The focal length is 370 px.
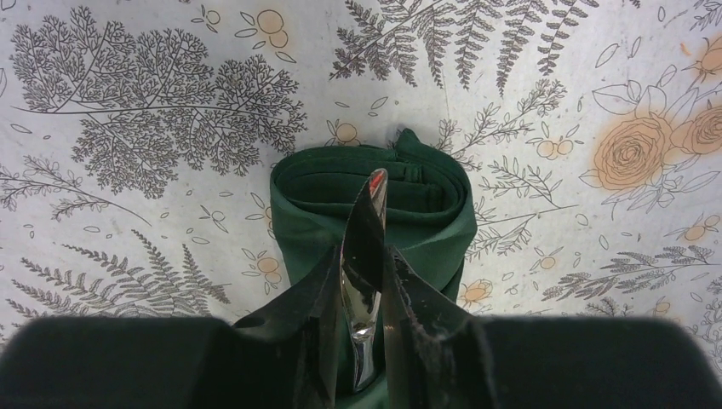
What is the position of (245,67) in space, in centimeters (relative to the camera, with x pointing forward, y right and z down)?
(16.9, -5.5, -6.5)

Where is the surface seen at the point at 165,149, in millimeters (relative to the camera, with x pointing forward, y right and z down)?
(186, -101, -30)

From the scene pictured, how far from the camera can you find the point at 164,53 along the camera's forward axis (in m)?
0.165

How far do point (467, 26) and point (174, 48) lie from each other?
13.2cm

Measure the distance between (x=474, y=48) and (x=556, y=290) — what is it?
0.539 ft

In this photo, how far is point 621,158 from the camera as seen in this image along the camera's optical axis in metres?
0.198

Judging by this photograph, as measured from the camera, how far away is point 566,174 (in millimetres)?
201

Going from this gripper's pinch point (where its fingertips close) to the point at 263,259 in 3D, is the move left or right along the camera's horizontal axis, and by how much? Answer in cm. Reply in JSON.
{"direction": "left", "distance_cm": 6.0}

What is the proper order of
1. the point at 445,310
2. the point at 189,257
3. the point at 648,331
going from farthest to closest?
the point at 189,257 → the point at 445,310 → the point at 648,331

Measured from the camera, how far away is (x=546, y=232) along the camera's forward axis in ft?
0.716

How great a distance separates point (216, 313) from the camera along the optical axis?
9.42 inches

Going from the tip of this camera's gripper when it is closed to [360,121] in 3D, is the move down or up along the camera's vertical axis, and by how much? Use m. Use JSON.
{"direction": "up", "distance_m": 0.062}

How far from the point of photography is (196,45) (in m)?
0.164

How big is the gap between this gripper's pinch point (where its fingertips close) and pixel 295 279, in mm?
81

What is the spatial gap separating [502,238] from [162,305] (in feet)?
0.713

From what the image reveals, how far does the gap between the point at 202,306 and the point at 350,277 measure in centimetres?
14.4

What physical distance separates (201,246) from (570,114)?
21.3 centimetres

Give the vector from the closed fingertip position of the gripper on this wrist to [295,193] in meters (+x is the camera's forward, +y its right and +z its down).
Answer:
(0.039, -0.035, -0.026)

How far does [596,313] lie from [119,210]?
308mm

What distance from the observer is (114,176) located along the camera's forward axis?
192 mm

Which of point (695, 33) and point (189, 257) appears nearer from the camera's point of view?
point (695, 33)

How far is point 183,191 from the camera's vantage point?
7.76 inches

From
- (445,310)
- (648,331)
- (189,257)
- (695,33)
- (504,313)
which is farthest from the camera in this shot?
(504,313)

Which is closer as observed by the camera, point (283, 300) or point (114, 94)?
point (283, 300)

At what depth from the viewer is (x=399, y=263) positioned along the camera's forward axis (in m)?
0.120

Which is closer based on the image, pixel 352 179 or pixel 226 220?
pixel 352 179

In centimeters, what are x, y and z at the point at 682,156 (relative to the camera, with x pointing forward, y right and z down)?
(19.8, 17.3, -2.9)
